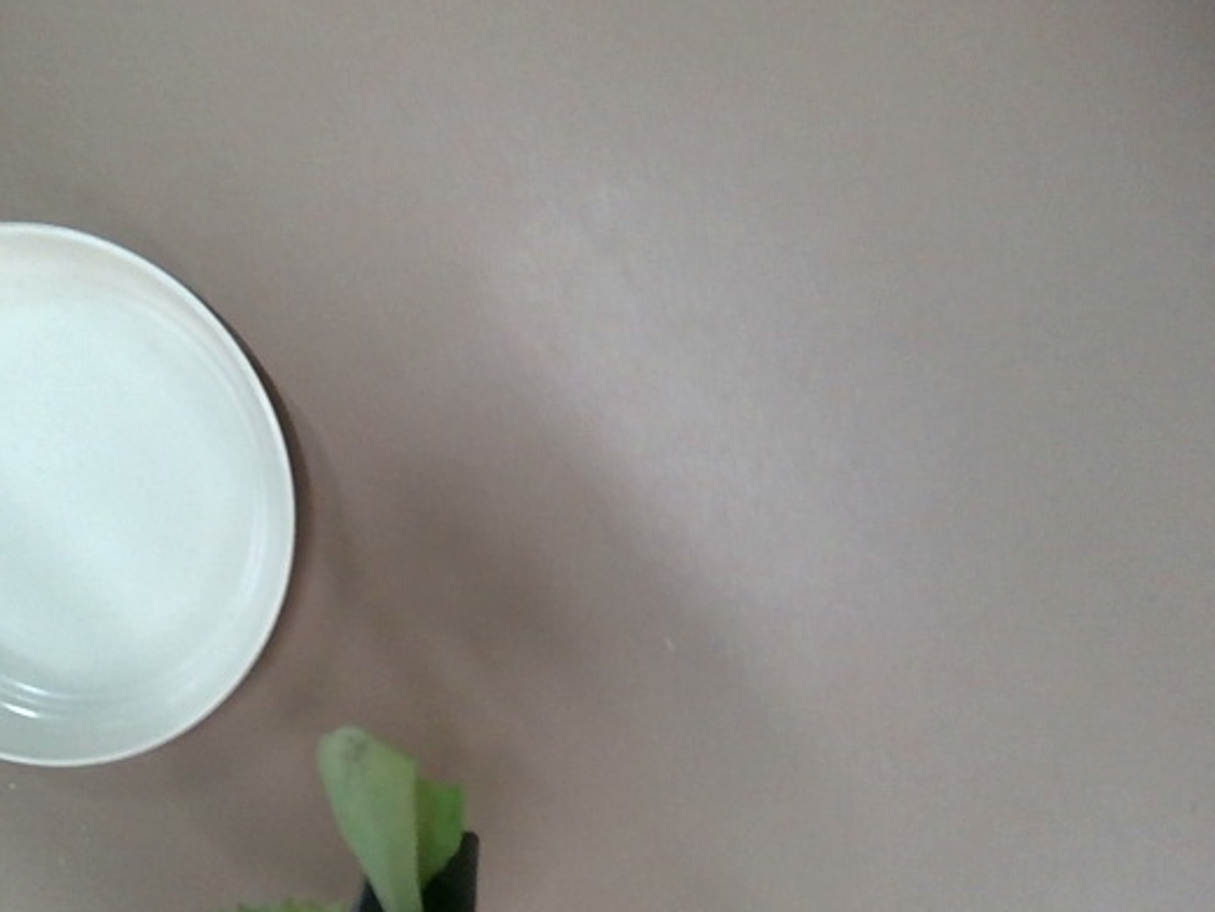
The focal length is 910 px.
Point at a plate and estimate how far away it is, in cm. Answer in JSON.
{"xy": [33, 473], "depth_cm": 34.7}
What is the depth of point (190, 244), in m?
0.334
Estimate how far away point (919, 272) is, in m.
0.314
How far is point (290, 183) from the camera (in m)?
0.328
